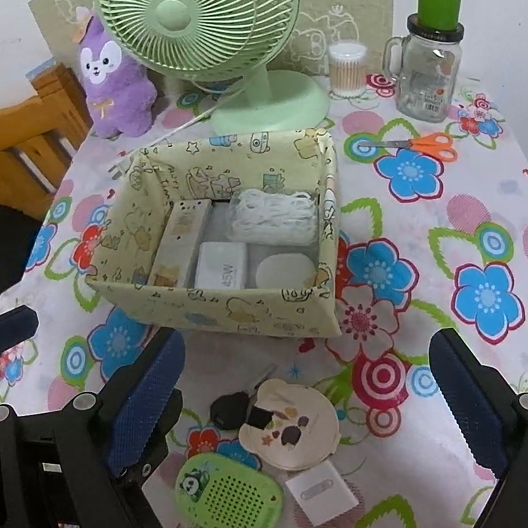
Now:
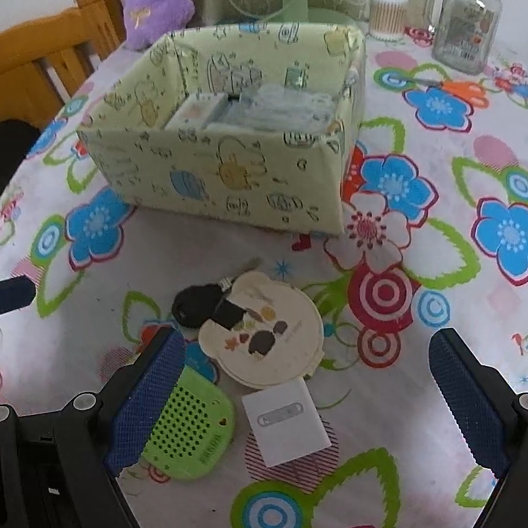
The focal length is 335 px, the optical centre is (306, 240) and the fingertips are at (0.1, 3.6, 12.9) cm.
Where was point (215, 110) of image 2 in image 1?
[203, 222]
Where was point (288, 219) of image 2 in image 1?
[293, 334]
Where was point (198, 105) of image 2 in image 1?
[185, 218]
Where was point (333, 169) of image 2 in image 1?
[327, 308]
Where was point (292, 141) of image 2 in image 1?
[290, 298]
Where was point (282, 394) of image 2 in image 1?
[315, 474]
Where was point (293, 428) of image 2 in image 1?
[328, 496]
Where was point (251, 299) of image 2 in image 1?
[275, 403]
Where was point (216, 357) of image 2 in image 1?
[256, 451]
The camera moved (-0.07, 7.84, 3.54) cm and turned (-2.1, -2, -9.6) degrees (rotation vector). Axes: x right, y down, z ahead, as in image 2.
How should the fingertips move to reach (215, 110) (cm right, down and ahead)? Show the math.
In image 1: (203, 222)
Lens distortion: too large to triangulate
Depth ≈ 29.9 cm
Right of the camera ≈ -8.8 cm
Down from the camera ≈ -12.7 cm
From the fingertips = (right, down, depth) − fingertips = (-8.8, -12.7, 29.9) − (0.1, 3.6, 12.9) = (-8.9, -16.3, 17.0) cm
Between the fingers? no
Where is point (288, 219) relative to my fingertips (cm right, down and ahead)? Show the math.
In image 1: (293, 334)
Lens distortion: small
With the camera's turn undone = (293, 334) rotated by (2.1, 2, 9.6) degrees = (290, 318)
Shift in y = 318 − 219 = 99 px
Pixels from centre = 318 − 240 = 78 px
Depth = (focal length × move down − pixels from centre × move ahead) / shift = (335 × 7.84 − 78 × 3.54) / 99 = (2626.4 − 276.12) / 99 = 2350.28 / 99 = 23.7 cm
Right of the camera = (x − centre x) × depth / focal length = (288 − 306) × 23.7 / 335 = -1.3 cm
Down from the camera = (y − centre y) × depth / focal length = (219 − 240) × 23.7 / 335 = -1.5 cm
From the fingertips = (right, down, depth) − fingertips = (-1.3, -1.5, 23.7) − (0.1, 3.6, 12.9) = (-1.4, -5.1, 10.8) cm
Between the fingers? no
